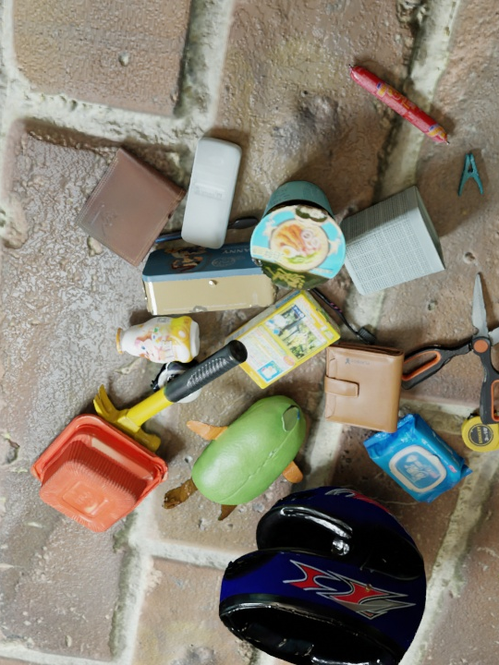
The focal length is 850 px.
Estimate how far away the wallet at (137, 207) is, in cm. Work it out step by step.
Edges: (154, 168), (104, 245)
Actual size ≈ 11.5 cm
Apparent size = √((154 - 104)² + (245 - 168)²) = 92 px
Distance = focal length · actual size / apparent size = 850 · 11.5 / 92 = 106.2 cm
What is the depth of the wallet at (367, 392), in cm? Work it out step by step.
Edges: (365, 344), (365, 428)
Actual size ≈ 11.7 cm
Apparent size = 428 - 344 = 84 px
Distance = focal length · actual size / apparent size = 850 · 11.7 / 84 = 118.4 cm
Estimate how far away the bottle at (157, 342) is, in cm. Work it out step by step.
Edges: (115, 340), (199, 338)
Actual size ≈ 11.3 cm
Apparent size = √((199 - 115)² + (340 - 338)²) = 84 px
Distance = focal length · actual size / apparent size = 850 · 11.3 / 84 = 114.3 cm
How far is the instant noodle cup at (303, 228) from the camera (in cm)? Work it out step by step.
Edges: (297, 180), (297, 289)
Actual size ≈ 13.2 cm
Apparent size = 289 - 180 = 109 px
Distance = focal length · actual size / apparent size = 850 · 13.2 / 109 = 102.9 cm
